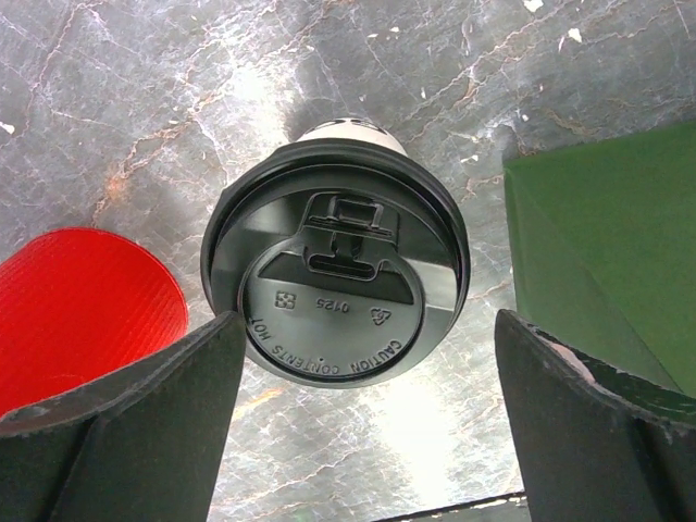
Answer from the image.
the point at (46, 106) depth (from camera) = 24.4 cm
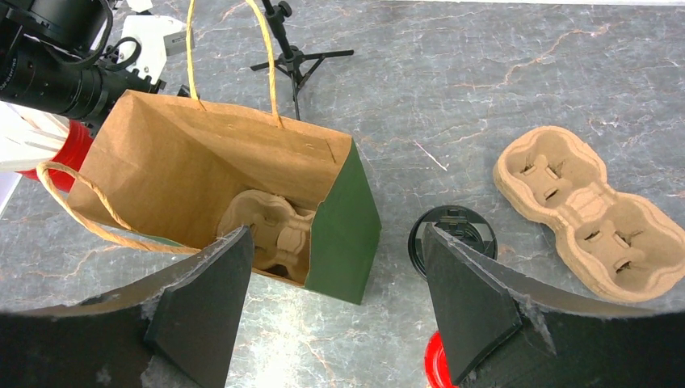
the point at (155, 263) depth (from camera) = 54.1 cm
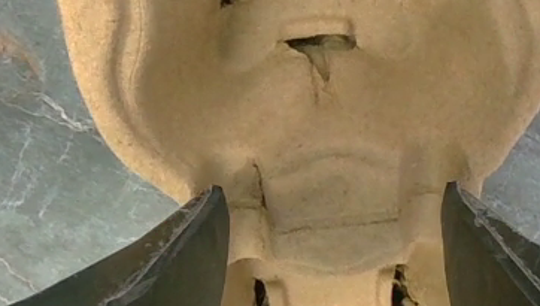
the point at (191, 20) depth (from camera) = 15.3 cm
